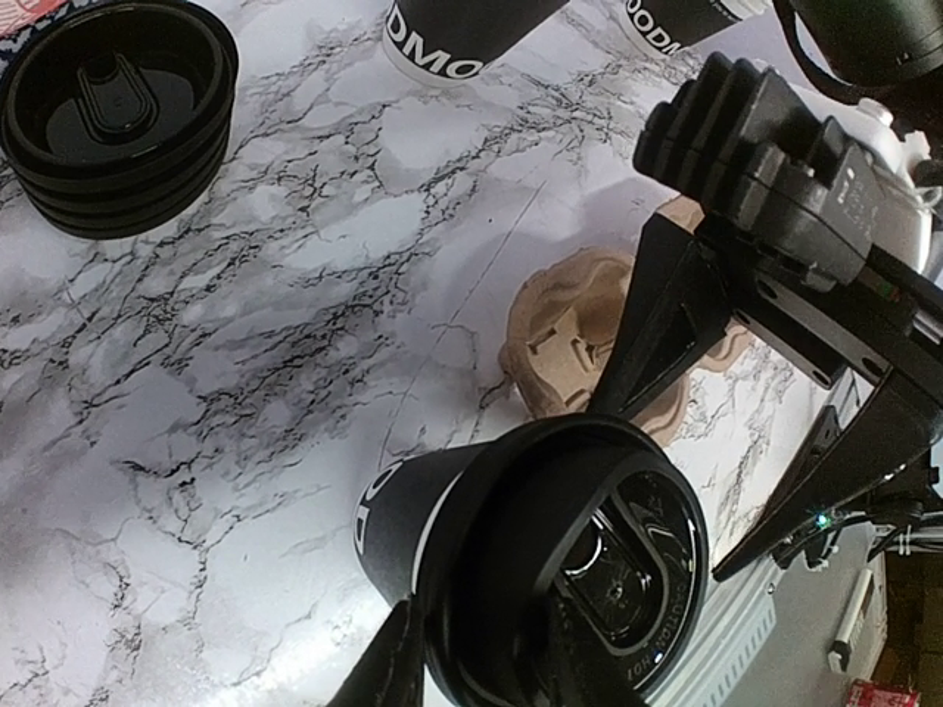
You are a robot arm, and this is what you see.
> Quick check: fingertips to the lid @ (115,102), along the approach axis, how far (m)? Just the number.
0.093
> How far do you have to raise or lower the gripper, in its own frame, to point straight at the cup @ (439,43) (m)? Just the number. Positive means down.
-0.143
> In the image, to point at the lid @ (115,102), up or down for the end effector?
up
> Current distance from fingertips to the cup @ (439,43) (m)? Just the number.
0.242
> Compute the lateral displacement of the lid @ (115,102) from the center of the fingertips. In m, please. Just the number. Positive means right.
-0.132
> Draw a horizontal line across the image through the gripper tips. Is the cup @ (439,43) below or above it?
above
